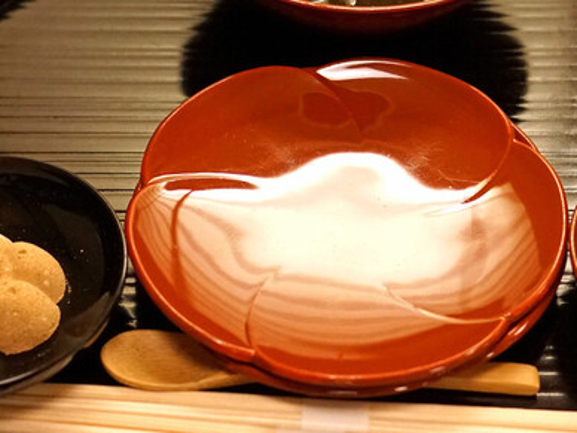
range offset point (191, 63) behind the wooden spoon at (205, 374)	117 millimeters
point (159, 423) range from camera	470 millimeters
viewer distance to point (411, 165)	536 millimeters
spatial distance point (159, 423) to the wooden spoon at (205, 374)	21 millimeters
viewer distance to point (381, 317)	487 millimeters
